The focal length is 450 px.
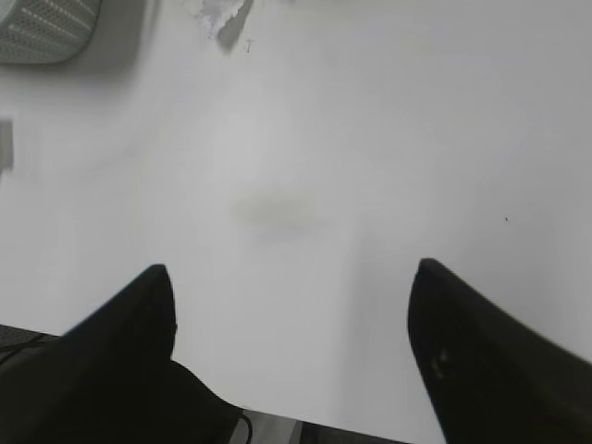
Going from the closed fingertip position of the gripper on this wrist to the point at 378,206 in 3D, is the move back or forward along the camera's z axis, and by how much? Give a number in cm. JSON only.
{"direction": "forward", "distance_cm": 17.7}

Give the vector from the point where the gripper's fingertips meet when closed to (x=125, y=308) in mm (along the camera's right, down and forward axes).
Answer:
(-34, -4, -27)

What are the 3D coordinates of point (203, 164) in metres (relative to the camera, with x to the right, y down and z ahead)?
(-0.065, -0.028, 0.311)

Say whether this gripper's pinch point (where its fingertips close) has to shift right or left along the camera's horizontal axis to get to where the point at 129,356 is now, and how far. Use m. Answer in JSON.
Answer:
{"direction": "left", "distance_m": 0.033}

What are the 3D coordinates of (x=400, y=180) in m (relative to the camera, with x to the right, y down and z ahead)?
(0.067, -0.016, 0.296)

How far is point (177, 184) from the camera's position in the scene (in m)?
0.313

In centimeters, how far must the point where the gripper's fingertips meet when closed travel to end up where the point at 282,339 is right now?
19.7

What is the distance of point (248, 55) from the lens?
305 mm

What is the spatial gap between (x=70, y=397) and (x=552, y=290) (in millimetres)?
293

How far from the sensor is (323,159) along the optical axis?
302 millimetres

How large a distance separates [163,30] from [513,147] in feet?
0.798

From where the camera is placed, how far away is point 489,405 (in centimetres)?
7.8

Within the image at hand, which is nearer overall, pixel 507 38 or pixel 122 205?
pixel 507 38

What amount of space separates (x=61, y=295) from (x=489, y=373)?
1.049 feet

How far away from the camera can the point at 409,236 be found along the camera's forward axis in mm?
296

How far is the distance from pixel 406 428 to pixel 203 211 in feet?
0.645

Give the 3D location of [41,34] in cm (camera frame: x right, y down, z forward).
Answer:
(-14.5, -9.6, 25.8)

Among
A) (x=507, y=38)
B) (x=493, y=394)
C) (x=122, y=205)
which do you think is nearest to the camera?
(x=493, y=394)

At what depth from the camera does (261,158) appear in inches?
12.06

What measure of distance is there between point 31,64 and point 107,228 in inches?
5.01

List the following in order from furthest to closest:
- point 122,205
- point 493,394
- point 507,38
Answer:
point 122,205 → point 507,38 → point 493,394

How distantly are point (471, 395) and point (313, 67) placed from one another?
251 millimetres

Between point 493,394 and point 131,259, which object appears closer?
point 493,394

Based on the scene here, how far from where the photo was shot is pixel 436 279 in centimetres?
10.5

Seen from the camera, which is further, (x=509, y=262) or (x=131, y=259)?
(x=131, y=259)

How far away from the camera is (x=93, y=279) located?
32.1 cm

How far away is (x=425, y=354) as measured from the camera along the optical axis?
110 millimetres
